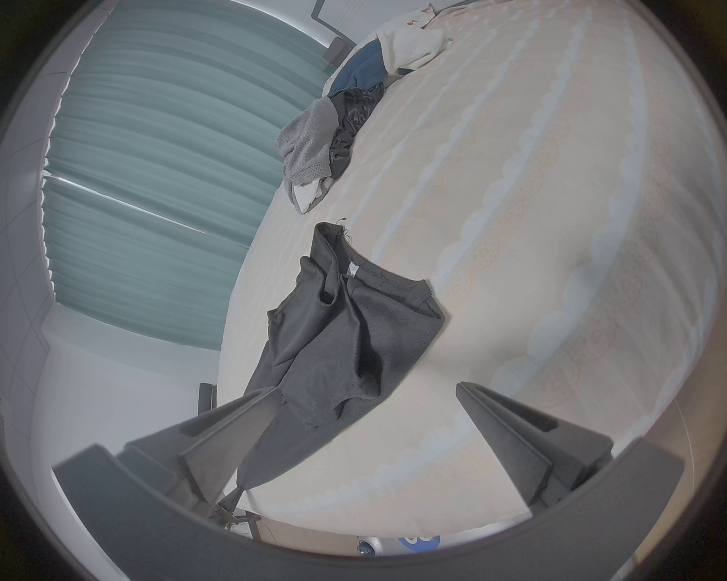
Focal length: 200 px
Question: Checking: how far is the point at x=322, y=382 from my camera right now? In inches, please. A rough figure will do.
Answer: I'd say 7 in.

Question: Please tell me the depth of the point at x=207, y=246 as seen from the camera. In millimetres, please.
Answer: Its depth is about 1420 mm.

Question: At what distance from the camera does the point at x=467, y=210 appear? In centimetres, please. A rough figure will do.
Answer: 12 cm from the camera.

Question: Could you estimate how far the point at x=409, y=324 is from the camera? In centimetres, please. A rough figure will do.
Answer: About 13 cm.

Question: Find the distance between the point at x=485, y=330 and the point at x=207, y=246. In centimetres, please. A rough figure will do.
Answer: My estimate is 198 cm.

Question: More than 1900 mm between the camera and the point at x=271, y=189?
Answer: No

